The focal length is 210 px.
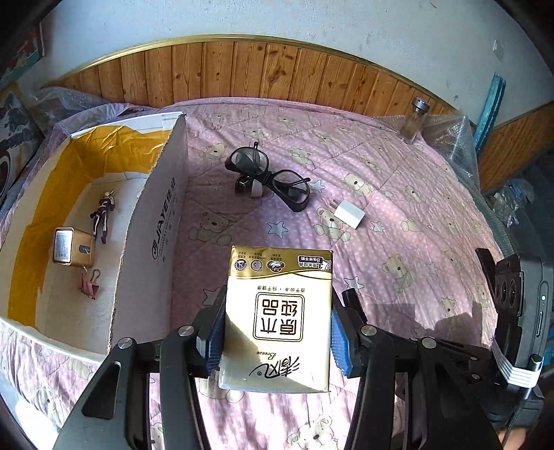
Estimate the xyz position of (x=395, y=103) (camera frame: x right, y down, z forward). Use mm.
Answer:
(439, -485, 584)

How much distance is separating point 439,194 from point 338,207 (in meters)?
0.380

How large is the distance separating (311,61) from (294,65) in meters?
0.052

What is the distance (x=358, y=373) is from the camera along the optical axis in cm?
6.3

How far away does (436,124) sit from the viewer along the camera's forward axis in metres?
0.620

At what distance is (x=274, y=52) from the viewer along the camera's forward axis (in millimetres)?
443

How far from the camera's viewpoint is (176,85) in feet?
1.562

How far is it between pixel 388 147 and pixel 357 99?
208 mm

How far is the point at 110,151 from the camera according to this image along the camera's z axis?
252 mm

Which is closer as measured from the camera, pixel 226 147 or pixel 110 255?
pixel 110 255

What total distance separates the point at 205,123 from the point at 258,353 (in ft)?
1.711

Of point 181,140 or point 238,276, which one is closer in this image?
point 238,276

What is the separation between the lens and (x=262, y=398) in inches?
6.55

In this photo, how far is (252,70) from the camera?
487mm

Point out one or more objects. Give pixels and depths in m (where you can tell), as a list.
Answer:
- cardboard box (159, 225): 0.182 m
- white charger (349, 215): 0.314 m
- glass bottle (414, 119)
- small figurine (103, 210): 0.251 m
- gold box (73, 248)
- pink binder clip (89, 281)

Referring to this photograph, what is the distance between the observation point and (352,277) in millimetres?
268

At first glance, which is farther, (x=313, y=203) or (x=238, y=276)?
(x=313, y=203)

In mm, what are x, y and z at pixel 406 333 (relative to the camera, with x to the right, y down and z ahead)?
(174, 132, 226)
